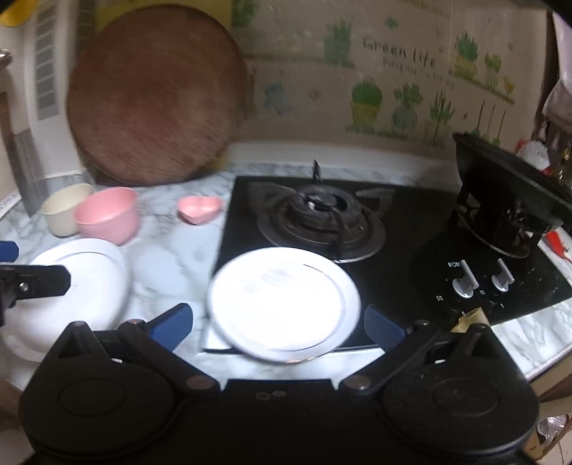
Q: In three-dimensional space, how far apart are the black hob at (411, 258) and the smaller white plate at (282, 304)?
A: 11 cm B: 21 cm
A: B
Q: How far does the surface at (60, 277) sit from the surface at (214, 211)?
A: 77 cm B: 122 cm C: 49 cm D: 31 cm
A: D
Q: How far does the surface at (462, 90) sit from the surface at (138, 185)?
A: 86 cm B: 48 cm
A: A
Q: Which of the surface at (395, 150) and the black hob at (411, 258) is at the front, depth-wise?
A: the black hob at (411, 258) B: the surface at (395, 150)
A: A
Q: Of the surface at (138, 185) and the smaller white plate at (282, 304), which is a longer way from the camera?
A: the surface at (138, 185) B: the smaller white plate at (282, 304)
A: A
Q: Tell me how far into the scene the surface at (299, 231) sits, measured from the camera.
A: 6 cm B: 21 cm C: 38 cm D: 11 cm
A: C
